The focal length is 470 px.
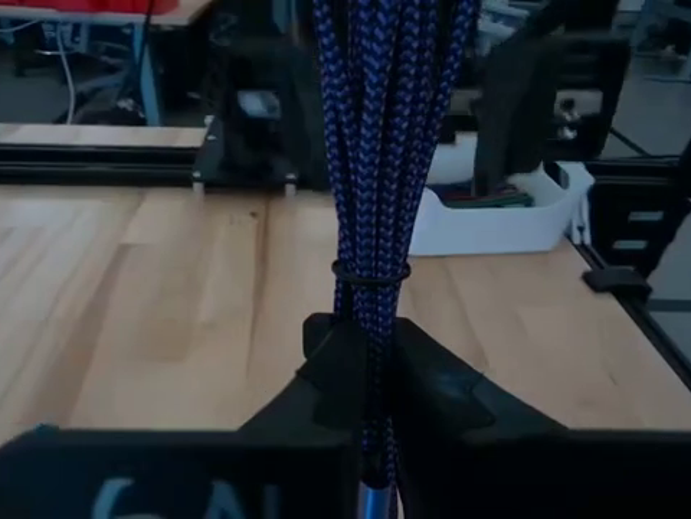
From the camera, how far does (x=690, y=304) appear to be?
1.768m

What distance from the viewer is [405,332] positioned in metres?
0.097

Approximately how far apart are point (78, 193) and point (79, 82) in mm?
2851

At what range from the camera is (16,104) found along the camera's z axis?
2.720m

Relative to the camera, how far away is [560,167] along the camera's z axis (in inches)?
19.57

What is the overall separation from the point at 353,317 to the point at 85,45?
3264 millimetres

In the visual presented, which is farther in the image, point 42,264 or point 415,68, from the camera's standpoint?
point 42,264

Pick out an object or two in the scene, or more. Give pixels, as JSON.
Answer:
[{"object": "blue-purple cable", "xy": [370, 188]}]

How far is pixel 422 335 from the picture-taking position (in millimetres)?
96

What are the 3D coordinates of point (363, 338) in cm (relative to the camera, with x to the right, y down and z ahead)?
(0.4, 1.6, 9.3)

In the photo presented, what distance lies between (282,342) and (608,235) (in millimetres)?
483

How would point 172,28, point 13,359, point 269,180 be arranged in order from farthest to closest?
point 172,28 → point 269,180 → point 13,359

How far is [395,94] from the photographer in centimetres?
8.3

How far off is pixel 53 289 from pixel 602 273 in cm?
51.0

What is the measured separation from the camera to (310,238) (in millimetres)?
486

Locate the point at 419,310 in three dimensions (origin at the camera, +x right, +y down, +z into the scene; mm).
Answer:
(64, 45, 407)

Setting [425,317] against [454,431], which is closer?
[454,431]

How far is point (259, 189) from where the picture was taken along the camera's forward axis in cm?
56.0
